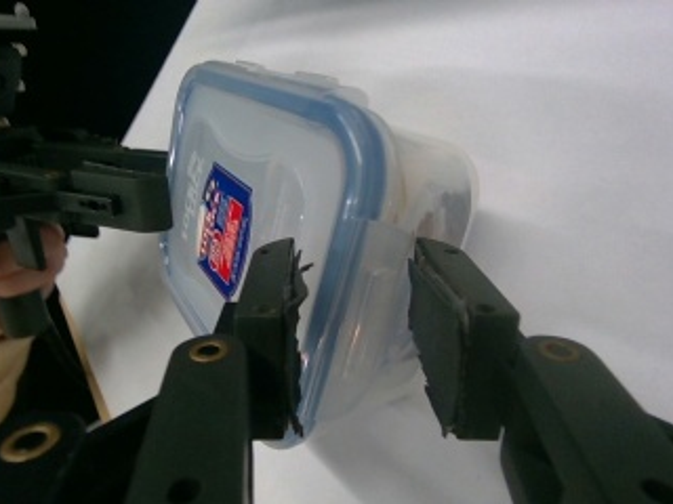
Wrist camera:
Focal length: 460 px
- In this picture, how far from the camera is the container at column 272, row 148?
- About 12.8 cm
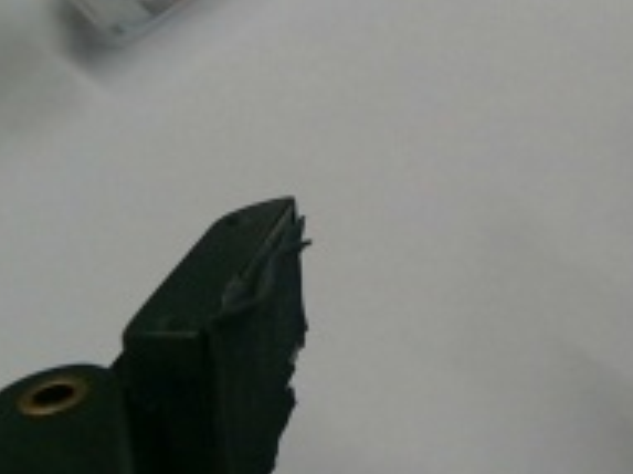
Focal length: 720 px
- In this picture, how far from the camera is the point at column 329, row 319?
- About 19.8 cm
